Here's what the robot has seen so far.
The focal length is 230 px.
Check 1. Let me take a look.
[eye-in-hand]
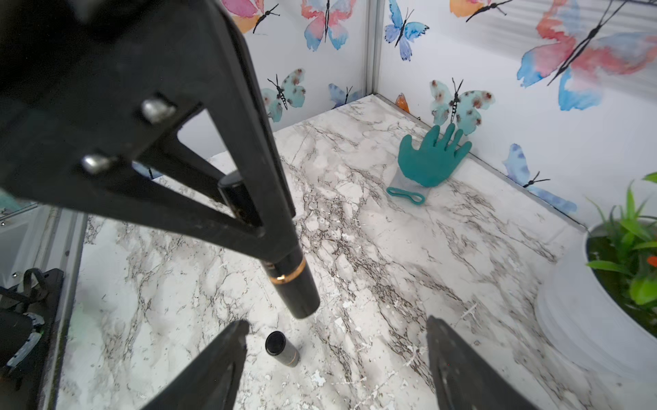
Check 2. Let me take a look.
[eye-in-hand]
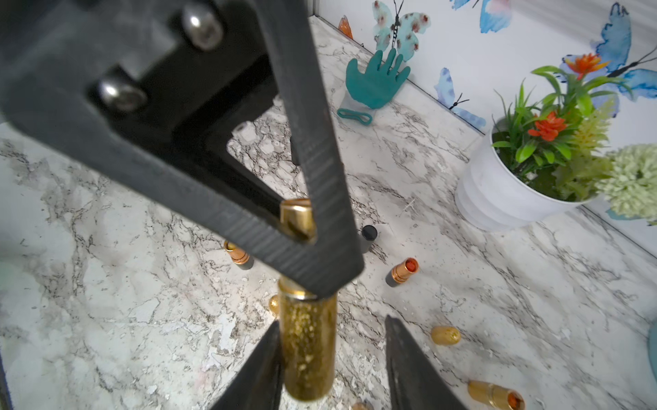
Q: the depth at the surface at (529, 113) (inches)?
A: 9.7 inches
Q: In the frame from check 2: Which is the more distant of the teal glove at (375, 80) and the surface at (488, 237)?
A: the teal glove at (375, 80)
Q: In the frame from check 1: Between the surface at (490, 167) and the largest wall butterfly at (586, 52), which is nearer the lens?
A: the largest wall butterfly at (586, 52)
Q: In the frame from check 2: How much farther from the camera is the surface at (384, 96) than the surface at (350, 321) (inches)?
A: 7.5 inches
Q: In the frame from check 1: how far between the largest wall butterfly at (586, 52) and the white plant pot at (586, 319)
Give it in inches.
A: 12.6 inches
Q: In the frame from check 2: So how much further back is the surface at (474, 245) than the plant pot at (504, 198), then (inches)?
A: 2.5 inches
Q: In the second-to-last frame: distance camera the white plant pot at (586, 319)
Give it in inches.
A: 8.1 inches
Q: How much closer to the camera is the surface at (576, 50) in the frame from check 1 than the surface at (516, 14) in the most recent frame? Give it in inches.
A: 1.9 inches
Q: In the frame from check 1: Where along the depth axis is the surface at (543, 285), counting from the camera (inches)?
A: 10.5 inches
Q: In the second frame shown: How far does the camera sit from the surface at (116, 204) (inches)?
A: 12.3 inches
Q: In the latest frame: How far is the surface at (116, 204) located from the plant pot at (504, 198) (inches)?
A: 19.7 inches
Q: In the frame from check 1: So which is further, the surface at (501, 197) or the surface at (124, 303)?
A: the surface at (501, 197)
